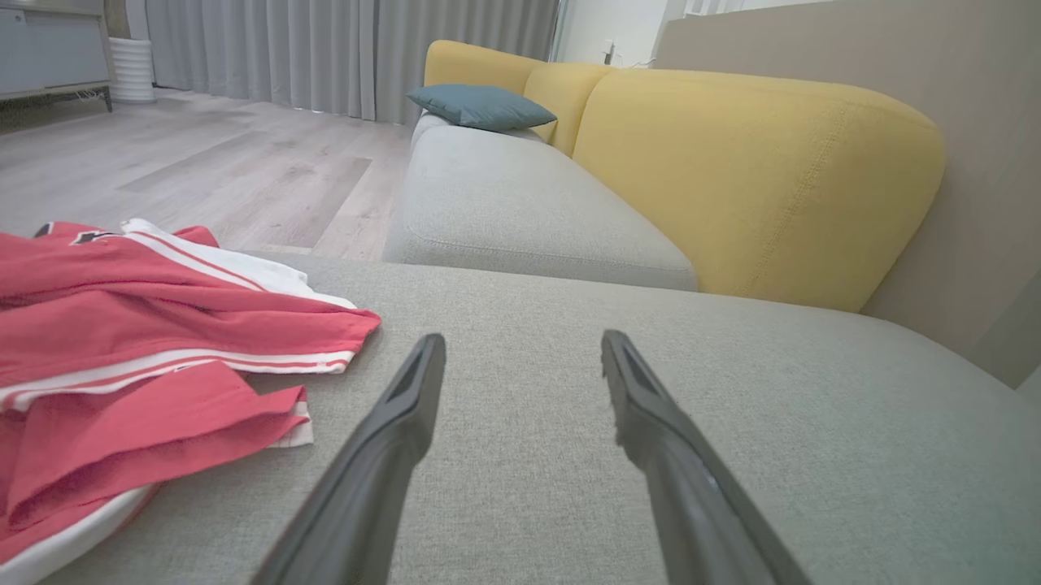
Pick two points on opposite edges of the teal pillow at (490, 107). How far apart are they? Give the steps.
Physical size ~ 65.4 cm
Edge pixels: (408, 96), (555, 117)
Size in pixels = sqrt((555 - 408)**2 + (117 - 96)**2) = 148 px
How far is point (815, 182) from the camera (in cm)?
61.0
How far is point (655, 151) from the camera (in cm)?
100.9
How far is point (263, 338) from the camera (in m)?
0.245
